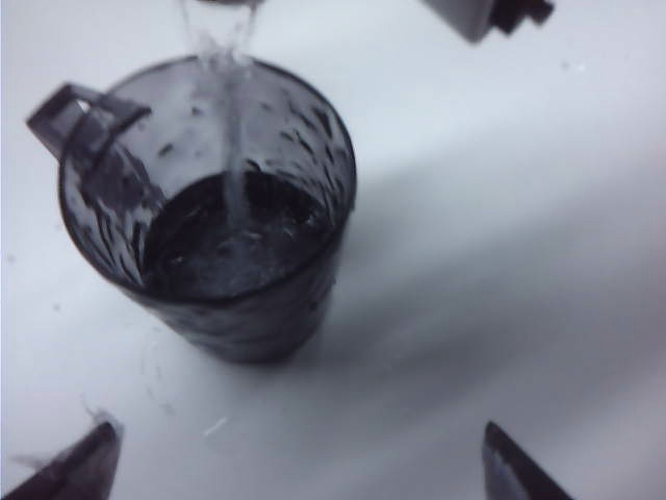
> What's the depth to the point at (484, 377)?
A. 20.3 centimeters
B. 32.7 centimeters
A.
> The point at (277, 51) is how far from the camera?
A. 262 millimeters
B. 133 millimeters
A.
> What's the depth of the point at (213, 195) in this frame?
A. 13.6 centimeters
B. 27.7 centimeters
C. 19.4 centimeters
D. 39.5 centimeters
C.
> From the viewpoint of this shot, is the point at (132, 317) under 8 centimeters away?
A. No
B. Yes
A.
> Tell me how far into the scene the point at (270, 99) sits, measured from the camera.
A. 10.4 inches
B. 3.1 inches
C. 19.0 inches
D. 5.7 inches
D.
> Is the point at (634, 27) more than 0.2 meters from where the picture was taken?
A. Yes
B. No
A.
